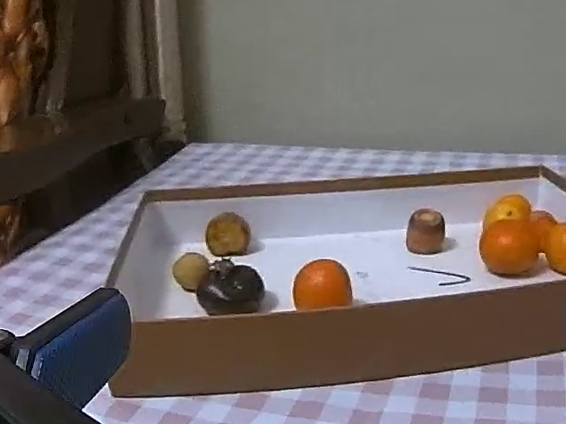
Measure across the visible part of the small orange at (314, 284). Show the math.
True size ≈ 3.3 cm
Opposite edges: (293, 287), (350, 280)
Size in the image = √((350 − 293)² + (287 − 280)²) = 57 px
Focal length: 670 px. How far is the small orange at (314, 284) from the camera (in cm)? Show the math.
Distance = focal length × true size / size in the image = 670 × 3.3 / 57 = 38.8 cm
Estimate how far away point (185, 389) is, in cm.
32.0
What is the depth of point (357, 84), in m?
0.84
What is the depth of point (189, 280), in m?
0.42
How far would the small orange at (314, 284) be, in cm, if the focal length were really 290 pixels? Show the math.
Distance = focal length × true size / size in the image = 290 × 3.3 / 57 = 16.8 cm
